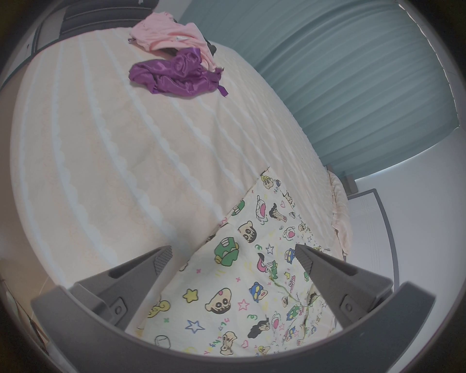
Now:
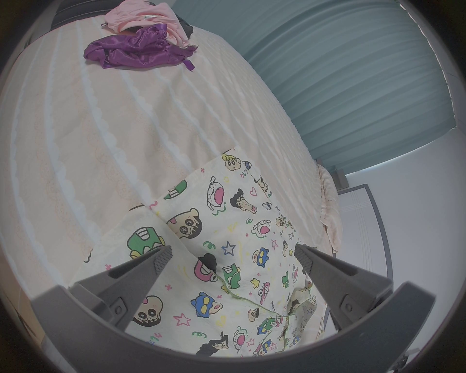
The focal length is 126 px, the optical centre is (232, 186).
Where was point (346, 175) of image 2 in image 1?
[355, 181]
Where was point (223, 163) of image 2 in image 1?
[262, 183]
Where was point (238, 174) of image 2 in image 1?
[272, 191]
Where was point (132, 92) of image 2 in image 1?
[188, 122]
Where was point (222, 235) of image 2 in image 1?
[266, 239]
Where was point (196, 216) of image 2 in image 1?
[251, 226]
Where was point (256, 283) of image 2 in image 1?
[288, 275]
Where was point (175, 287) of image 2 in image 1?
[240, 279]
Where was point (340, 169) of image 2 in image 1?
[349, 175]
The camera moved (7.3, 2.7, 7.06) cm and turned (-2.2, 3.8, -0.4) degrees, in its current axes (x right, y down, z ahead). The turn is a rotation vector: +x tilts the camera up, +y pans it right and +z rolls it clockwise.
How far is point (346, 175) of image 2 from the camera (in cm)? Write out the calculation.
Match in image 1: (355, 181)
Lens distortion: too large to triangulate
Depth ~ 125.7 cm
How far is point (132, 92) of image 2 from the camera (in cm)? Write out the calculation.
Match in image 1: (188, 122)
Lens distortion: too large to triangulate
Depth ~ 15.3 cm
